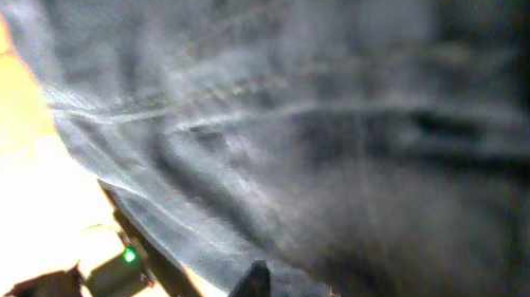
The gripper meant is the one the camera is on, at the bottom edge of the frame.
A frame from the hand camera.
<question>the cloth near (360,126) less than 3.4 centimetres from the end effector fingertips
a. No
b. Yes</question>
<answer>a. No</answer>
